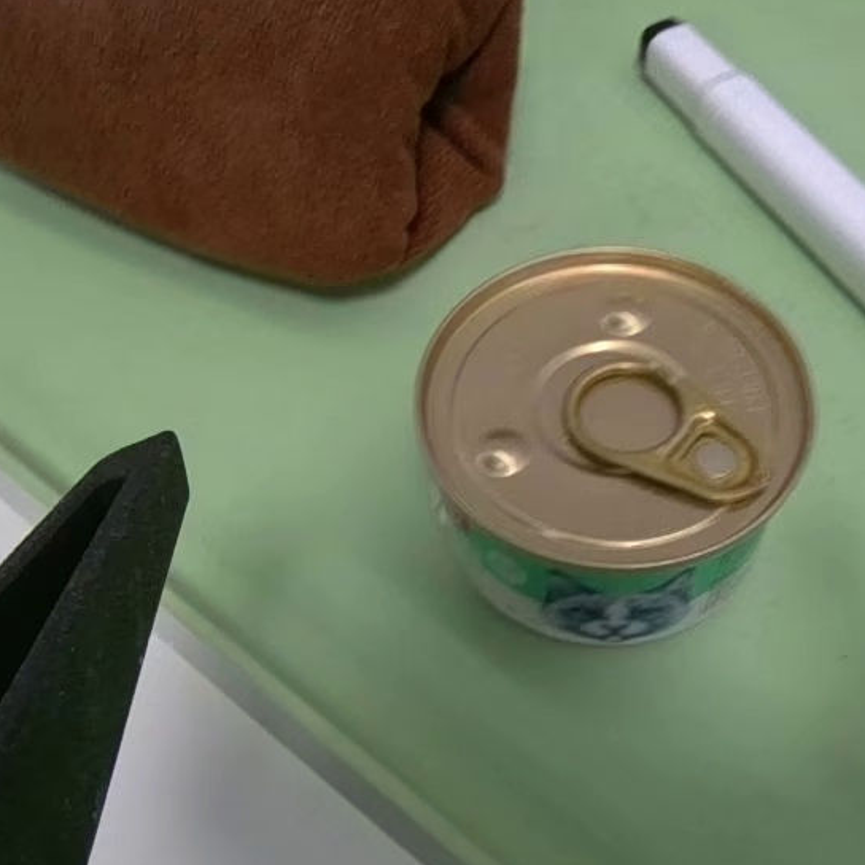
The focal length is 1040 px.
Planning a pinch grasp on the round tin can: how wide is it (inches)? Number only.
2.6
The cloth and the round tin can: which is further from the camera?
cloth
